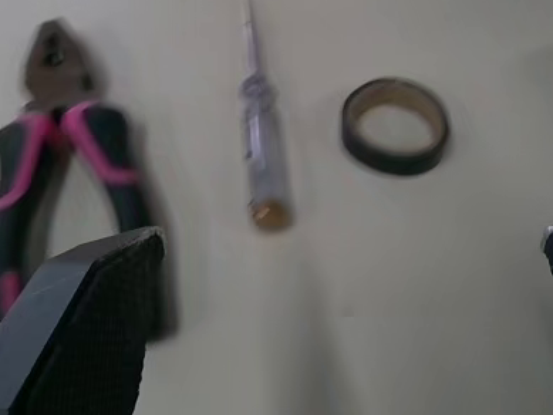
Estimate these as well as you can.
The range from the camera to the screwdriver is 206 mm.
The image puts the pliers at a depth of 208 mm.
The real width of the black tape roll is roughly 41 mm.
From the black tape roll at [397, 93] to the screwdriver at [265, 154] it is 64 mm.
